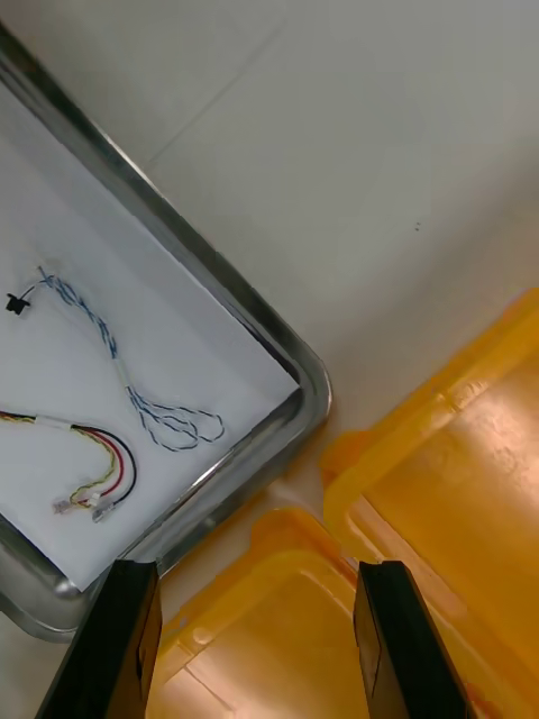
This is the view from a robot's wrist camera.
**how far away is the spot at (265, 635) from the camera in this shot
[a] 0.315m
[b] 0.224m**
a

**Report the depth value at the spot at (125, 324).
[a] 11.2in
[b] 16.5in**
a

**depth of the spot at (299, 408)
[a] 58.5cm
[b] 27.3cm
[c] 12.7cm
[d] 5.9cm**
b

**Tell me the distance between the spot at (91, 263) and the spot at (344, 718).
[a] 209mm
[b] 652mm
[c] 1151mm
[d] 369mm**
d

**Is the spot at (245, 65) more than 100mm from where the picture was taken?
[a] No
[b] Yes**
b

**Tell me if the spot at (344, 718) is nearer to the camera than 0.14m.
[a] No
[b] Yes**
a

